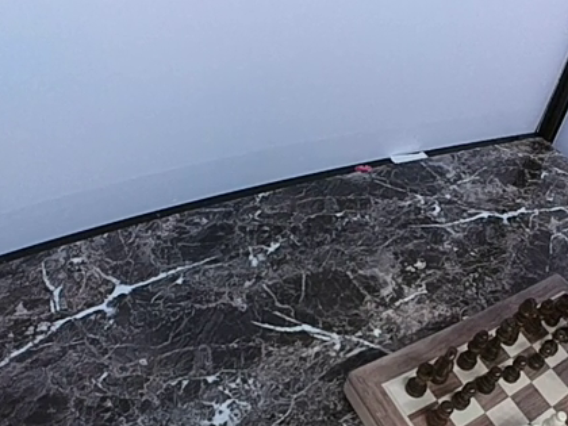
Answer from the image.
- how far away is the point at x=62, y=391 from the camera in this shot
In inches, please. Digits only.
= 13.3
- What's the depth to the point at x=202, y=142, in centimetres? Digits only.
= 51.4
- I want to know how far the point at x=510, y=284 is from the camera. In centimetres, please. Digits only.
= 47.1
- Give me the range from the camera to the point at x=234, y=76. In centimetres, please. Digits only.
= 48.1
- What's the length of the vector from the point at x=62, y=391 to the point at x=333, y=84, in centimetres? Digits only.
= 43.9
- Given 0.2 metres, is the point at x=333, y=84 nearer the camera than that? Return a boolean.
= false
